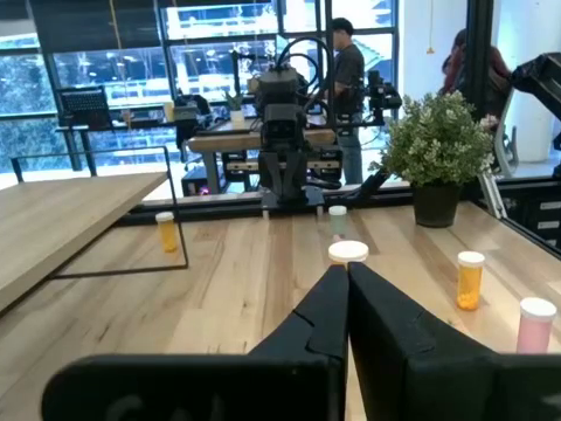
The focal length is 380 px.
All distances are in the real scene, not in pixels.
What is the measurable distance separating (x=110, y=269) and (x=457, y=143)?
0.554 metres

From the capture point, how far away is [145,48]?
3763 mm

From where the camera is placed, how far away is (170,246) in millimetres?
635

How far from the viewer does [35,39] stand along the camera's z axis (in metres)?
3.817

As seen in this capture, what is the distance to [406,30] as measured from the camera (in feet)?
12.388

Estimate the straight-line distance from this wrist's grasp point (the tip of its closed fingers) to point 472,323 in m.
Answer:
0.344

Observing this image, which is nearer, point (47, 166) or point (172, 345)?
point (172, 345)

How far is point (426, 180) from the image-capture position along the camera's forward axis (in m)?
0.560

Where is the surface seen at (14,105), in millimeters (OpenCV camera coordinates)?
(-2664, -1052, 3997)

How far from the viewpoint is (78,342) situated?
0.423 meters

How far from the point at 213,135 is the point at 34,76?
279.5cm

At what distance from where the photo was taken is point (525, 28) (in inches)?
138.70

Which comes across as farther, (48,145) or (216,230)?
(48,145)

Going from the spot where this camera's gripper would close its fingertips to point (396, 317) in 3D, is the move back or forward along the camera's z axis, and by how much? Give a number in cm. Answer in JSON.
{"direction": "back", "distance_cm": 3.9}

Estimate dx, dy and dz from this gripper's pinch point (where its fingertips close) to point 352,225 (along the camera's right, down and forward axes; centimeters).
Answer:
(11.2, 0.6, 56.7)

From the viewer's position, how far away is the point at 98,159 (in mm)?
3995

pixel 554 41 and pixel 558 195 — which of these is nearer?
pixel 558 195

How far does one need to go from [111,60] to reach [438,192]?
3.993m

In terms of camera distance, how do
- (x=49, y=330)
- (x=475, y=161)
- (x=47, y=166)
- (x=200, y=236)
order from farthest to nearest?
(x=47, y=166) → (x=200, y=236) → (x=475, y=161) → (x=49, y=330)

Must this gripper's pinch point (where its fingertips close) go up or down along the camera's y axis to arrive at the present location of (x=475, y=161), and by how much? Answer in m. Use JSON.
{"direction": "up", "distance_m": 0.092}

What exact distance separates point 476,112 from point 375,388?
2.429ft

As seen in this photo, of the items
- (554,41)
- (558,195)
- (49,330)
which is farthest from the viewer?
(554,41)

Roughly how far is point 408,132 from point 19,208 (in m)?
0.506

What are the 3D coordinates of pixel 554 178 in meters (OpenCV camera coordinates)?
(0.591, -0.069, 0.767)

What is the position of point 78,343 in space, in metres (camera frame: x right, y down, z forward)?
(-0.217, 0.144, 0.423)

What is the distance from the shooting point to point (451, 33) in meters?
3.724

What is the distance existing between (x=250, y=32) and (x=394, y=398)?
4031 millimetres
